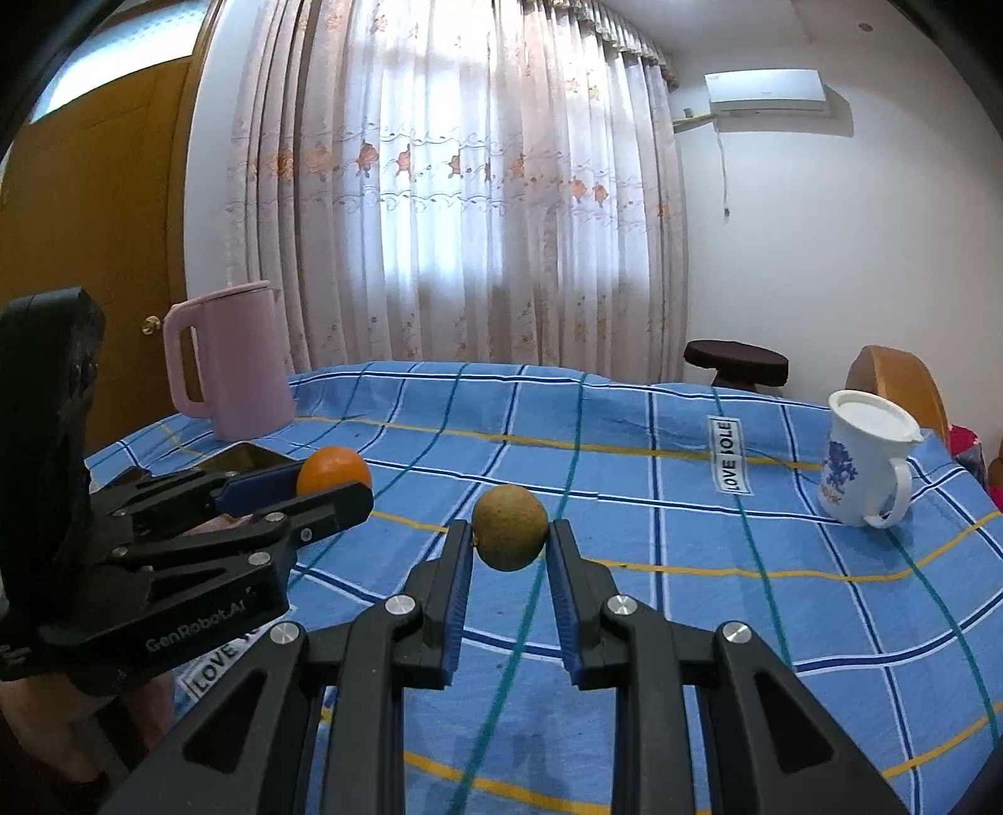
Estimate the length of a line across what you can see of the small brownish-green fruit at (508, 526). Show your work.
Real span ≈ 2.6 cm
Endpoints: (490, 489), (528, 565)
Apparent span = sqrt((528 - 490)^2 + (565 - 489)^2) = 85 px
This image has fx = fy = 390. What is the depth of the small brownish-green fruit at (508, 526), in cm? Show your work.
Distance from the camera = focal length * real span / apparent span = 390 * 2.6 / 85 = 11.9 cm
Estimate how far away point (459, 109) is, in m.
1.052
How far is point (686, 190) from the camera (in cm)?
197.7
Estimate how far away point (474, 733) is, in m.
0.133
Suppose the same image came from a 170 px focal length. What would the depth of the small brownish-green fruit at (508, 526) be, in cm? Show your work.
Distance from the camera = focal length * real span / apparent span = 170 * 2.6 / 85 = 5.2 cm
